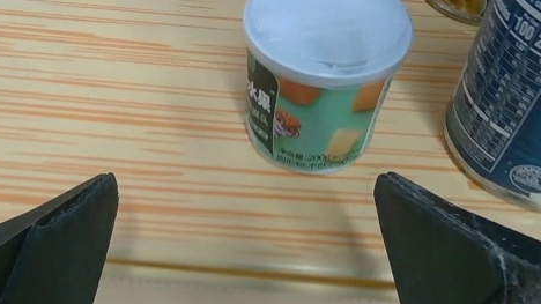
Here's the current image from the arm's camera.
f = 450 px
Please tell me the depth of the small can at (531, 109) as seen from the camera.
A) 16.9 centimetres B) 25.7 centimetres
A

how far ahead along the gripper direction is the green can at (328, 32)
A) 5.7 centimetres B) 12.1 centimetres C) 2.7 centimetres D) 1.3 centimetres
A

How far is the green can at (328, 32) laterally from where the fingertips are?
A) 3.1 centimetres right B) 3.1 centimetres left
A

